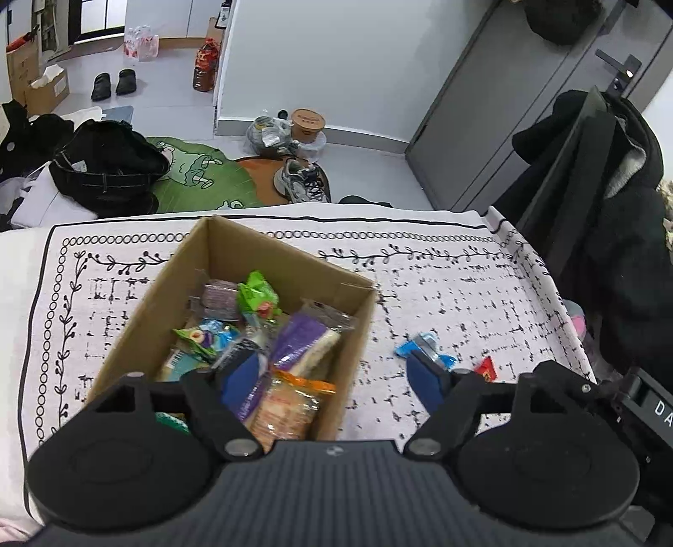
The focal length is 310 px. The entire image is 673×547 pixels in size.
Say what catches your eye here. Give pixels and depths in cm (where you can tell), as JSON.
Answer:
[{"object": "orange-topped cracker pack", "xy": [285, 408], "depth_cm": 20.0}, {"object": "white cloth", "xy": [462, 295], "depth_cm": 38.1}, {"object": "red bar", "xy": [487, 367]}, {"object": "purple packet", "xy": [293, 336], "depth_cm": 23.8}, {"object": "green packet", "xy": [259, 295], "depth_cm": 23.3}, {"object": "cardboard box", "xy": [362, 318], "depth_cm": 23.2}]

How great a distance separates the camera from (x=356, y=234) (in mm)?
387

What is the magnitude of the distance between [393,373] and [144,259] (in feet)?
0.944

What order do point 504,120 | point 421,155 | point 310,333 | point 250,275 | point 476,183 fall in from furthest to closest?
1. point 421,155
2. point 476,183
3. point 504,120
4. point 250,275
5. point 310,333

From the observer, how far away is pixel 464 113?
1066 millimetres

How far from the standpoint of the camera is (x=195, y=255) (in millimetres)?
234

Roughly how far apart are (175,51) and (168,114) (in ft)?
3.055

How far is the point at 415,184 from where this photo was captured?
4.393ft

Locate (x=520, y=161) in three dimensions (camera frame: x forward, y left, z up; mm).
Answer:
(866, -631, 402)

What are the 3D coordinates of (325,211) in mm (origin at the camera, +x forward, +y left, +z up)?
(405, 10, 91)

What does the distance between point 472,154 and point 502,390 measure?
1214mm

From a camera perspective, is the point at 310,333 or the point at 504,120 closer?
the point at 310,333

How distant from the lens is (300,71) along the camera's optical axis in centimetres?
99.6

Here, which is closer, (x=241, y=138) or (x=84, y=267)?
(x=84, y=267)

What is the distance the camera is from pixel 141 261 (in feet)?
0.945

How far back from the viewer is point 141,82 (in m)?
1.191

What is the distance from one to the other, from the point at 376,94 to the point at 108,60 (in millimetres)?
1814

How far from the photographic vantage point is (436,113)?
1.218 m
